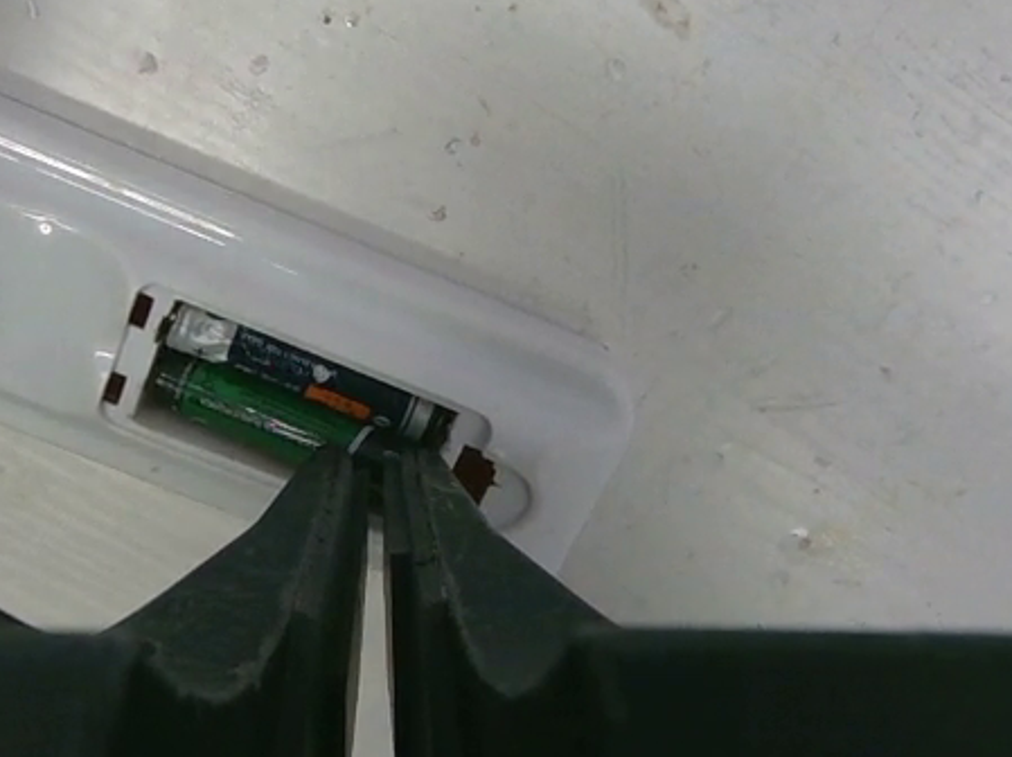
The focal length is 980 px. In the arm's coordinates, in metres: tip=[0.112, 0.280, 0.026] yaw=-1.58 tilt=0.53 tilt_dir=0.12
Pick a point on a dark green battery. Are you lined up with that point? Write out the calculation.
Dark green battery: pixel (219, 397)
Going straight down, the gripper lands at: (381, 405)
Offset right in the image ≈ -0.023 m
Offset up in the image ≈ 0.009 m
Image right, in the arm's axes = (cos(yaw), sin(yaw)) = (cos(-1.58), sin(-1.58)) = (-0.009, -1.000)
Image up, in the arm's axes = (-sin(yaw), cos(yaw)) = (1.000, -0.009)
Move = offset right · image right + offset up · image up = -0.023 · (-0.009, -1.000) + 0.009 · (1.000, -0.009) = (0.009, 0.023) m
Goal = tip + move = (0.112, 0.280) + (0.009, 0.023) = (0.121, 0.303) m
Distance to move = √(0.009² + 0.023²) = 0.025 m
Lined up (within 0.02 m)? 0.025 ≥ 0.02, so no
